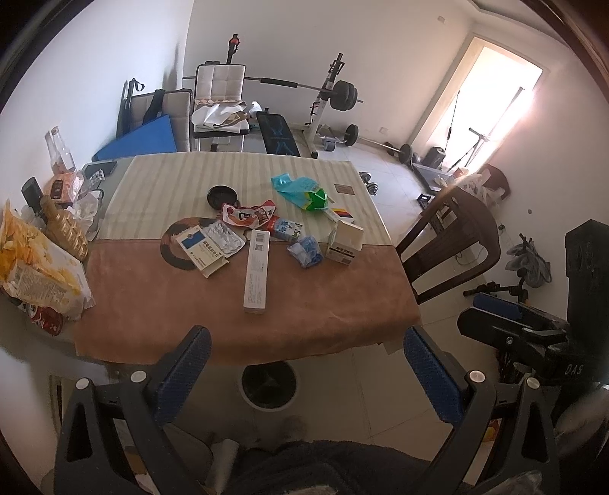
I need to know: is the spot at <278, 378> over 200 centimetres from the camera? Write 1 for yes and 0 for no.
0
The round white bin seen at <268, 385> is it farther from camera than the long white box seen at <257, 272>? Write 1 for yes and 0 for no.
1
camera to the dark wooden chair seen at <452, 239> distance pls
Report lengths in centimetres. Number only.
93.0
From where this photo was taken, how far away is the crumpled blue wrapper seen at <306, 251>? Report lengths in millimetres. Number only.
607
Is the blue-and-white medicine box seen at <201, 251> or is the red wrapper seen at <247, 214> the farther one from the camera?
red wrapper
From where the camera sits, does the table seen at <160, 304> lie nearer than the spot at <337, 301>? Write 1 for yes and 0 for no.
1
